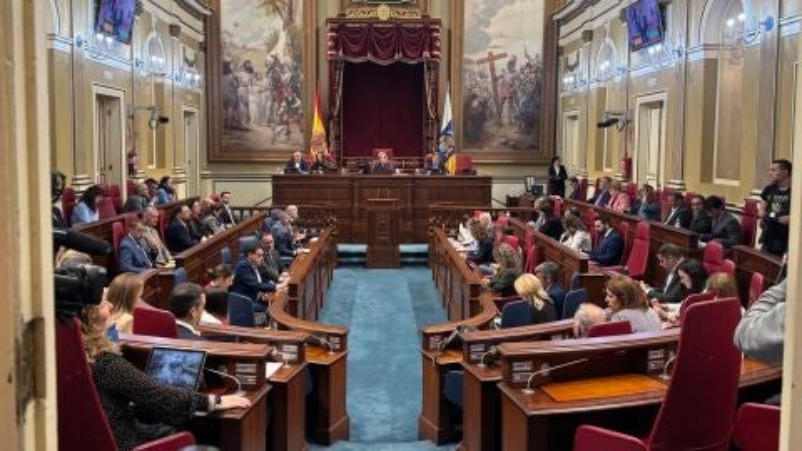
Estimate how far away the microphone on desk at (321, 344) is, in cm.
501.8
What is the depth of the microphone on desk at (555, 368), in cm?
353.7
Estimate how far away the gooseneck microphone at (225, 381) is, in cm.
354.0
